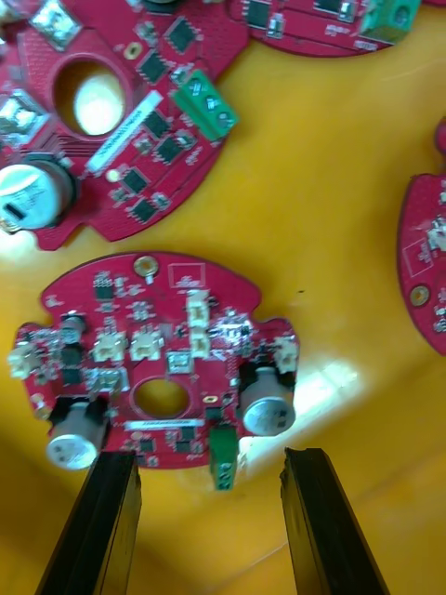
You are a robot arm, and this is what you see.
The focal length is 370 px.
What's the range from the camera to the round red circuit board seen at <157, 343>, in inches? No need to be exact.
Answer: The depth is 4 in.
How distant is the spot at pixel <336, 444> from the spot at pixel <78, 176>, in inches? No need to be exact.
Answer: They're about 5 in apart.
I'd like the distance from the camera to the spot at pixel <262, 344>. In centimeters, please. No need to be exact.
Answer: That's 12 cm.
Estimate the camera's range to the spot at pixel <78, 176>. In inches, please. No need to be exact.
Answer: About 4 in from the camera.
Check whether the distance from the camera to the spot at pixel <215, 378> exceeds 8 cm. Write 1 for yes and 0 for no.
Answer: 1
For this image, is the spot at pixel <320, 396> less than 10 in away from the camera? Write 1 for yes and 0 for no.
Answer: 1
